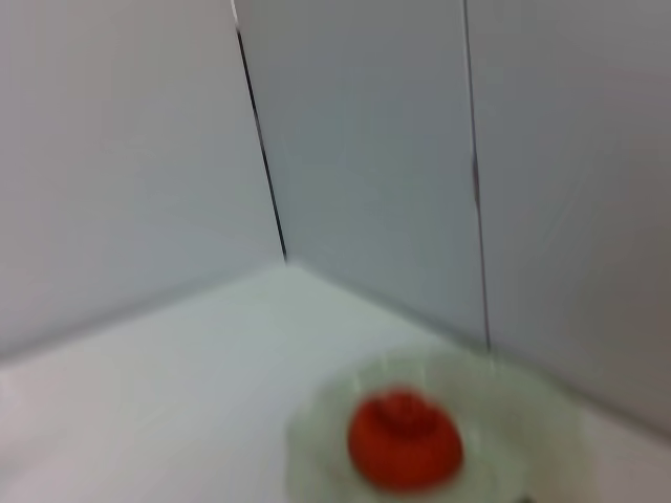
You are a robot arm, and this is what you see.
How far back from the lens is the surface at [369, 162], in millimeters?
~702 millimeters
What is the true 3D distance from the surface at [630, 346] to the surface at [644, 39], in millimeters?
~234 millimeters
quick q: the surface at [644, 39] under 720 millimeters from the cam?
yep
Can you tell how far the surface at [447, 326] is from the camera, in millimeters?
~693 millimeters
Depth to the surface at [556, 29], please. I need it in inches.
~18.0 inches
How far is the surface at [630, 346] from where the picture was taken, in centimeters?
~50.5 centimeters
